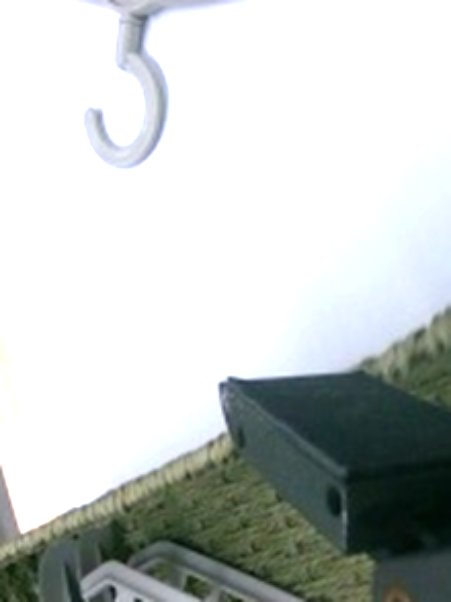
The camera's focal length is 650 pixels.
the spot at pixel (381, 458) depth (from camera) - 7 cm
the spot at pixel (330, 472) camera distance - 7 cm
